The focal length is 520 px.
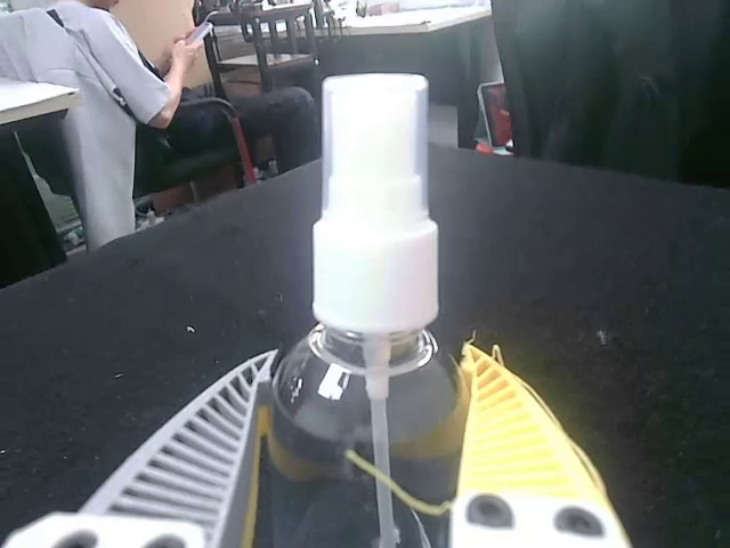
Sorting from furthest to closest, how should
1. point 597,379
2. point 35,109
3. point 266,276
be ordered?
point 35,109 → point 266,276 → point 597,379

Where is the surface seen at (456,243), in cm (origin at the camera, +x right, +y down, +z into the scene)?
(7.2, -1.7, 35.6)

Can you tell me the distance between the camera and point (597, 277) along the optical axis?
302 millimetres

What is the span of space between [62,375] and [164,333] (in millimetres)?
54

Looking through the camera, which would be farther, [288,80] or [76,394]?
[288,80]

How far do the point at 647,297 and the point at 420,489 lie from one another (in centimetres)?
23.5

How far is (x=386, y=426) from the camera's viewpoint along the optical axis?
3.85 inches

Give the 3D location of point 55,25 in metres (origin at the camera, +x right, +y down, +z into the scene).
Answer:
(-0.876, -0.715, 1.528)

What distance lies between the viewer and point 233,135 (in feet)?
7.37

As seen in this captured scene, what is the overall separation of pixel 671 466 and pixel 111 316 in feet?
0.97

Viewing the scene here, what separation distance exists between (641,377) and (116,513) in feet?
0.74

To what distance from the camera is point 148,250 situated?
15.49 inches

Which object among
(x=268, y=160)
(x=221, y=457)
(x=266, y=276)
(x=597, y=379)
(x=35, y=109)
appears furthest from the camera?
(x=268, y=160)

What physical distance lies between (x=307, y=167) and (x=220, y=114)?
5.934 ft

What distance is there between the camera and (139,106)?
178.4 centimetres

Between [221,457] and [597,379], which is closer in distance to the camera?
[221,457]

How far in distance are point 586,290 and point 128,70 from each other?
1.79 meters

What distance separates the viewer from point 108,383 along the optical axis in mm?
264

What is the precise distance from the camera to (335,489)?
0.331ft

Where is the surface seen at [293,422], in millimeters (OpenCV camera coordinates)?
(-12, 31, 103)

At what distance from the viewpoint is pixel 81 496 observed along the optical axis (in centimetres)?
20.6

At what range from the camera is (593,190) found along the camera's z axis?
0.41 metres

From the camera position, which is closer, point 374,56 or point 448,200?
point 448,200
